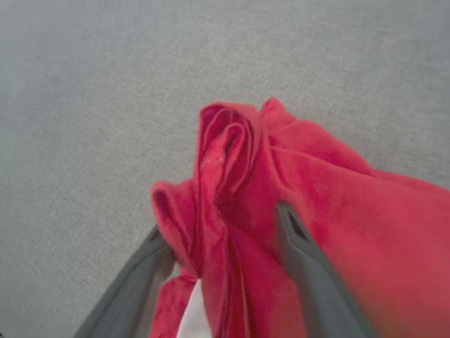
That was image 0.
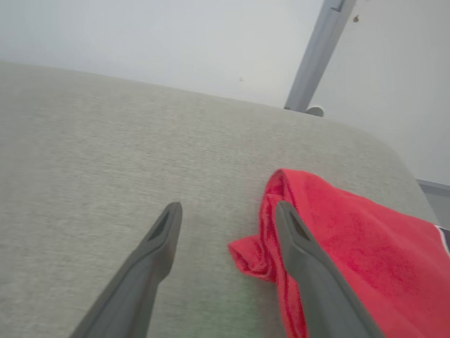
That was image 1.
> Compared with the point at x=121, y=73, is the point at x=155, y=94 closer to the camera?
yes
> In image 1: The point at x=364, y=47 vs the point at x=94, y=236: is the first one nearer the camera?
no
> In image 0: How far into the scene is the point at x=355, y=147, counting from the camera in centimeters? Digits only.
14.8
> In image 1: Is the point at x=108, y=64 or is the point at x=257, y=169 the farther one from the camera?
point at x=108, y=64
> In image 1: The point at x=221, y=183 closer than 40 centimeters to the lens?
yes
